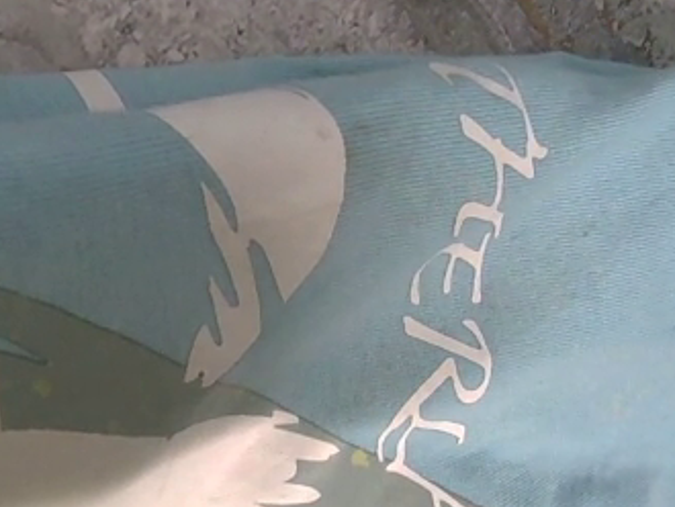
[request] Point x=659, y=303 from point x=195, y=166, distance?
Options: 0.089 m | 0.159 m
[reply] 0.089 m
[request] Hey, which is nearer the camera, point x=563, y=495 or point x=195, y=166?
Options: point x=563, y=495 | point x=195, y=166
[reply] point x=195, y=166
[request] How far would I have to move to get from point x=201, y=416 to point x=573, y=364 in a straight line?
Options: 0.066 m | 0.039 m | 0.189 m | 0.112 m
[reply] 0.066 m
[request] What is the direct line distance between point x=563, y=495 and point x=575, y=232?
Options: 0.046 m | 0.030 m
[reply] 0.046 m
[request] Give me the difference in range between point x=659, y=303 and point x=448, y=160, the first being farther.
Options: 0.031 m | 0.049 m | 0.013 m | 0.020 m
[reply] 0.031 m
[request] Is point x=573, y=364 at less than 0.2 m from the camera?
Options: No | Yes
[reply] Yes
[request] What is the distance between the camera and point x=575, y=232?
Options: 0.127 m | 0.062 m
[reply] 0.127 m
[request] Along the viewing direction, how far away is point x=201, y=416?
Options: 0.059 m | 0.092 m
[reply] 0.092 m
